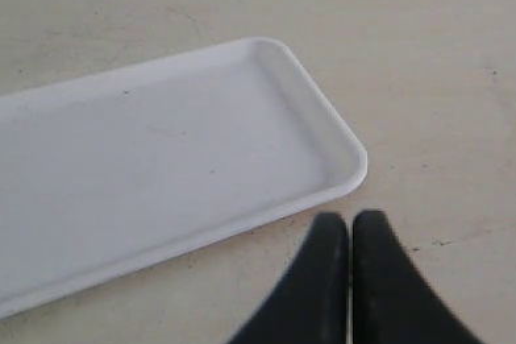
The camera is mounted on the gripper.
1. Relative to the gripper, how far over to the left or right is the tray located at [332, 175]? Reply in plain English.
Approximately 0.4 inches left.
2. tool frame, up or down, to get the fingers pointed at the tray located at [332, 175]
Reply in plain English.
Shift down.
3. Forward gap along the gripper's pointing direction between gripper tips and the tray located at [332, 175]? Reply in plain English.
9.8 inches ahead.
